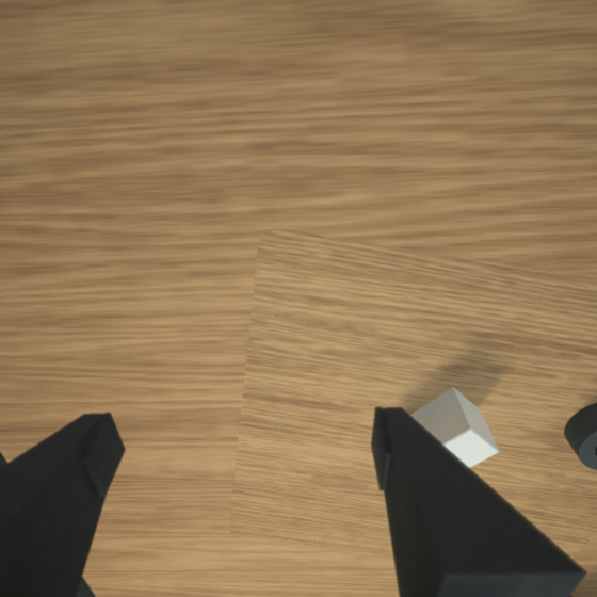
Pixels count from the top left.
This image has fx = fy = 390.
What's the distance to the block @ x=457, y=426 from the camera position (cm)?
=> roughly 24.9 cm
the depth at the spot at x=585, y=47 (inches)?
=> roughly 6.8 in
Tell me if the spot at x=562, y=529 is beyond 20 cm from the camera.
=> yep
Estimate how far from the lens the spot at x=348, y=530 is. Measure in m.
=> roughly 0.370 m
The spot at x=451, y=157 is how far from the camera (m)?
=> roughly 0.197 m
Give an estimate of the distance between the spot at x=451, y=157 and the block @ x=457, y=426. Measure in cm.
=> roughly 16.5 cm
